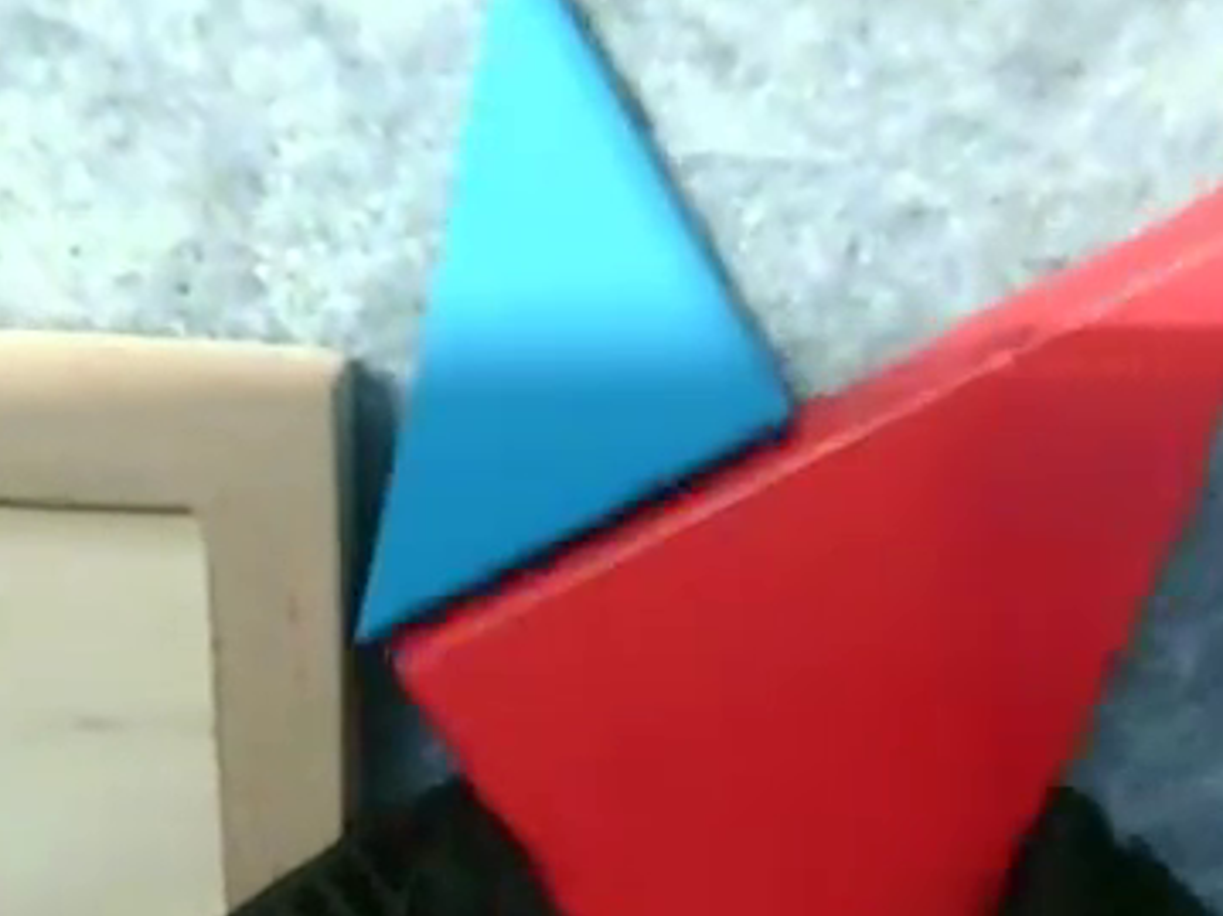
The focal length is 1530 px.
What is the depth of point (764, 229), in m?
0.106
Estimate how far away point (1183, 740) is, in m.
0.120
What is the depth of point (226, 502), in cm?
10.5
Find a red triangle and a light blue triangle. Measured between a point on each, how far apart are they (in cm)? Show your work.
Red triangle: pixel (771, 727), depth ≈ 11.1 cm
Light blue triangle: pixel (597, 369), depth ≈ 10.4 cm
Offset in the image plane ≈ 2.8 cm
Depth offset = 11.1 - 10.4 = 0.7 cm
Total distance = √(offset in the image plane² + depth offset²) = √(2.8² + 0.7²) = 2.9 cm
